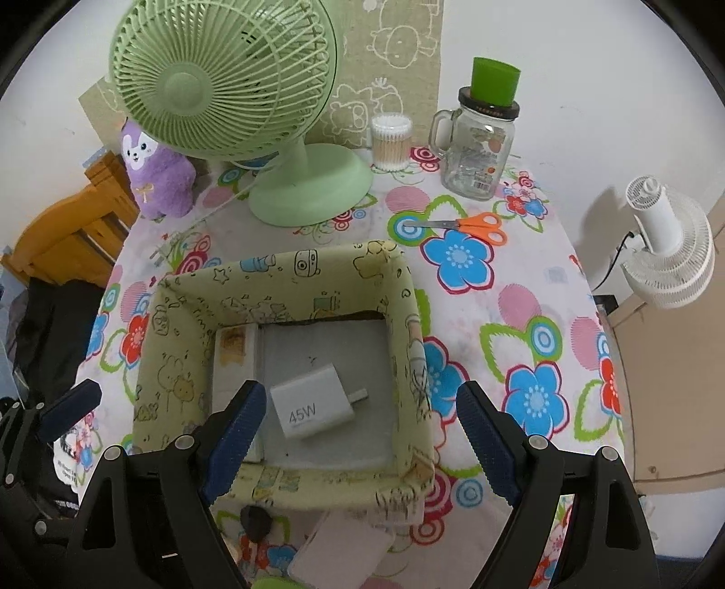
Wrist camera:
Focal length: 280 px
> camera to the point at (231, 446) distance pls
roughly 3.1 inches
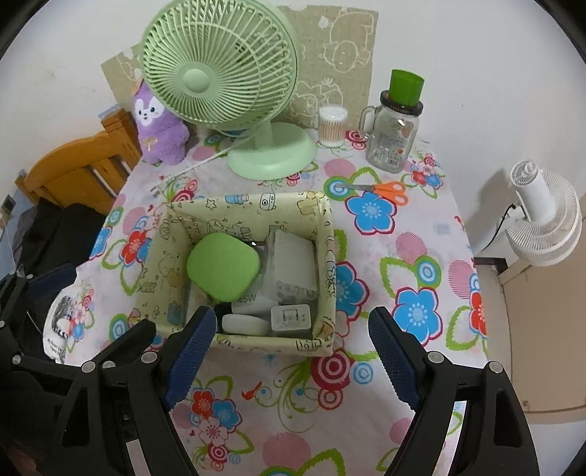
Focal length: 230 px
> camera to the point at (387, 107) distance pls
roughly 12.0 inches
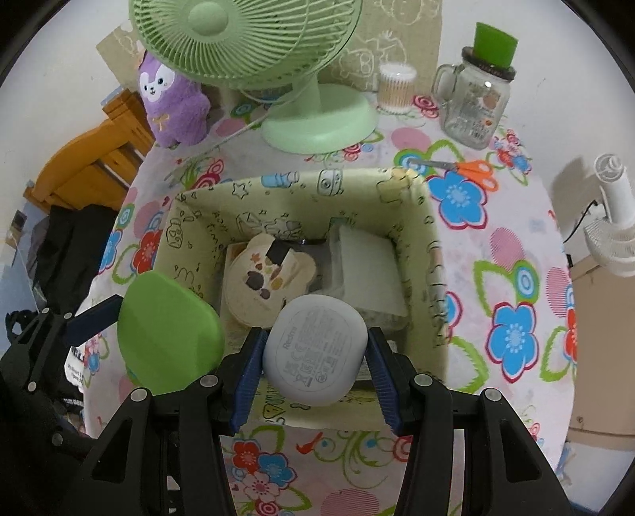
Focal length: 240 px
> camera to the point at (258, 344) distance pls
roughly 4.0 inches
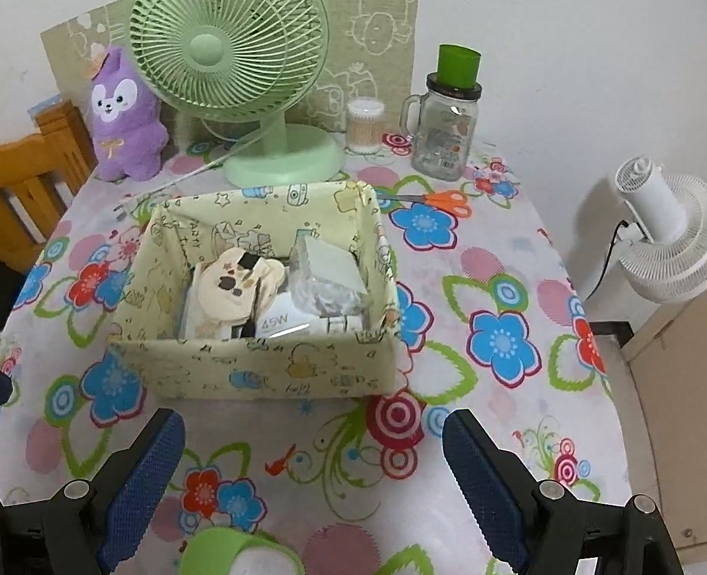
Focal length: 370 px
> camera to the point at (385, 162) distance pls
roughly 20.7 inches
